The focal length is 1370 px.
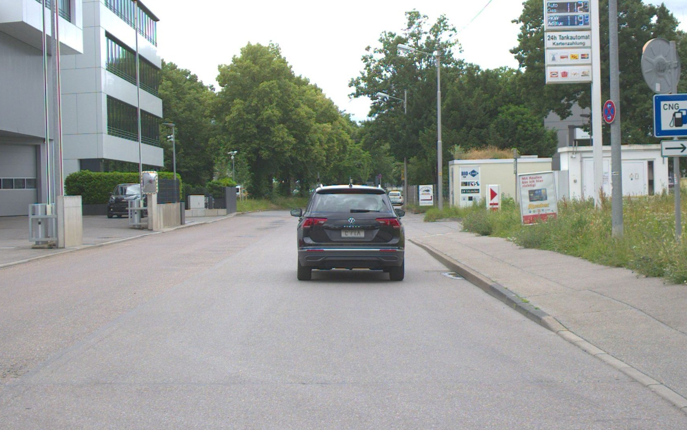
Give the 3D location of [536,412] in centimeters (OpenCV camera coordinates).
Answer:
(130, 132, 923)

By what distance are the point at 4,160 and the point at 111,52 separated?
1228 centimetres

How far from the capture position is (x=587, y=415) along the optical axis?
30.2 feet

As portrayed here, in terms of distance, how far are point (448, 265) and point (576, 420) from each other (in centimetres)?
1879

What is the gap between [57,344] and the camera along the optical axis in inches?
527

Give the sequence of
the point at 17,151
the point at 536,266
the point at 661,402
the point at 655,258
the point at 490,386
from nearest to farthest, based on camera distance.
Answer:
1. the point at 661,402
2. the point at 490,386
3. the point at 655,258
4. the point at 536,266
5. the point at 17,151

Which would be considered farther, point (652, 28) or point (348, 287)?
point (652, 28)

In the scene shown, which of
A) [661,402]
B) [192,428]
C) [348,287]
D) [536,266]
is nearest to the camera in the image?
[192,428]

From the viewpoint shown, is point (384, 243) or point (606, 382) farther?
point (384, 243)

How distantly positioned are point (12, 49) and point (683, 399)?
171ft

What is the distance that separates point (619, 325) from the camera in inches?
563

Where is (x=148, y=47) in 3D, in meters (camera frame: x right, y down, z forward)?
(-7.98, -6.79, 55.99)

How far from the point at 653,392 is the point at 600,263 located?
13.4 meters

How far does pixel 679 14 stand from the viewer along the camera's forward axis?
237ft

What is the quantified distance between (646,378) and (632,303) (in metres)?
5.40

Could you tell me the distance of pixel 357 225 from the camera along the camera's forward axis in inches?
863

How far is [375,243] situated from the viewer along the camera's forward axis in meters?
22.0

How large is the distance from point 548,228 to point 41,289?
45.2 feet

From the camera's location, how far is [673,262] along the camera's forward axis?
18.7 metres

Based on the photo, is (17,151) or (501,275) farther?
(17,151)

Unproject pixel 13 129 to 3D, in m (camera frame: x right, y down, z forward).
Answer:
(-14.20, -3.65, 58.87)

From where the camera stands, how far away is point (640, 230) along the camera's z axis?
71.6 feet

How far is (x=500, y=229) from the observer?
3863 centimetres
